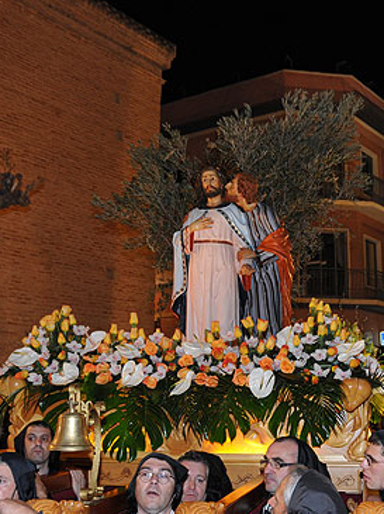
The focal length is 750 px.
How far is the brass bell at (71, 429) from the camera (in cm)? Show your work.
Opposite edges: (68, 410), (68, 453)
True size ≈ 24.6 cm
Apparent size = 453 - 410 = 43 px
Distance from the camera = focal length * true size / apparent size = 750 * 24.6 / 43 = 429.1 cm
